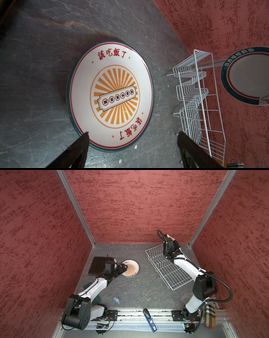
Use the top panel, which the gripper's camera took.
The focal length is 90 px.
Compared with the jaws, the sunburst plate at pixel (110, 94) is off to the left.
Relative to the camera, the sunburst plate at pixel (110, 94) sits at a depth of 19.6 centimetres.
